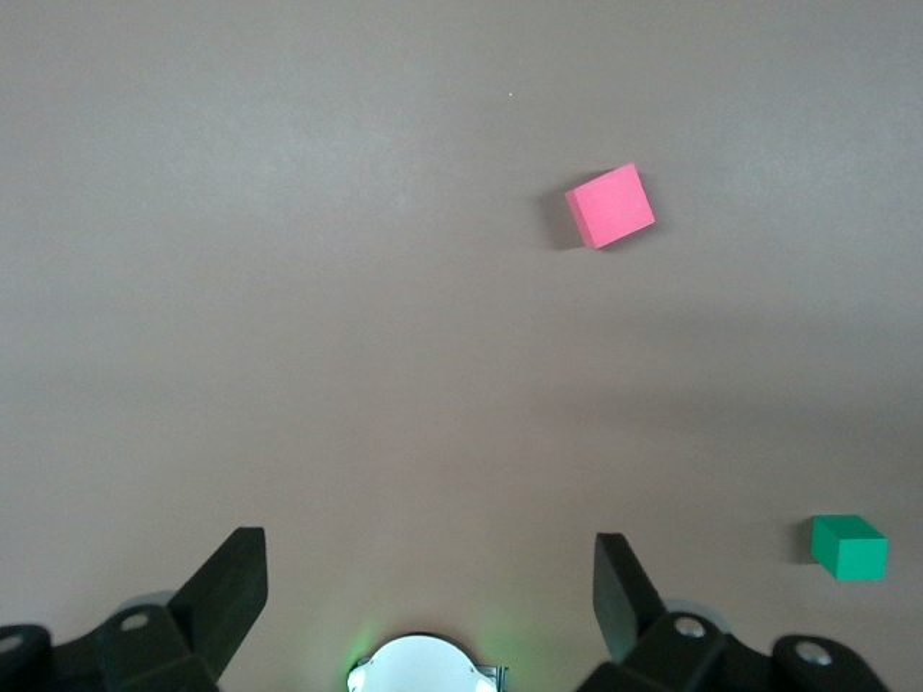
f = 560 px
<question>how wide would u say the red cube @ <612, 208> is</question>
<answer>about 2.6 in</answer>
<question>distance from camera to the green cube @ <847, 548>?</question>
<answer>about 23.1 in</answer>
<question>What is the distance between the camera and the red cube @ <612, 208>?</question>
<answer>about 20.3 in</answer>
